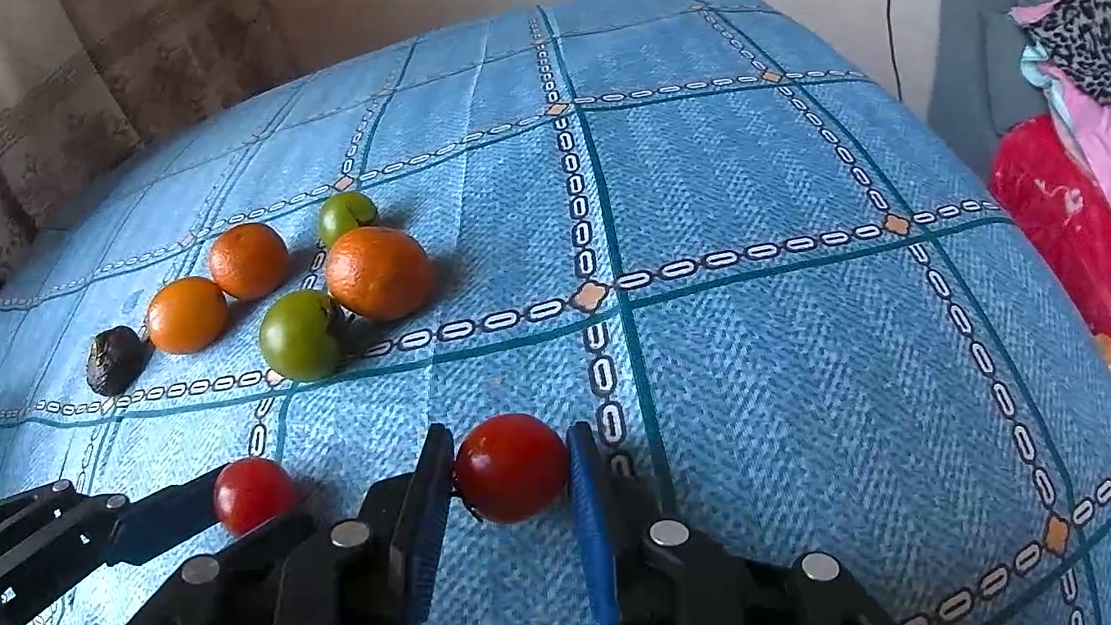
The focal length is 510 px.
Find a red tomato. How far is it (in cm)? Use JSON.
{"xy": [512, 465], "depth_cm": 11.1}
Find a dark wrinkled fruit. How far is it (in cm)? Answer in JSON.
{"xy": [115, 358], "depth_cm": 20.1}
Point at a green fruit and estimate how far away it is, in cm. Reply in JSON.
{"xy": [298, 343], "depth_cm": 16.3}
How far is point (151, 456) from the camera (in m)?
0.17
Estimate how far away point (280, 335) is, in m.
0.16
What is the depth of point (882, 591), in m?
0.08
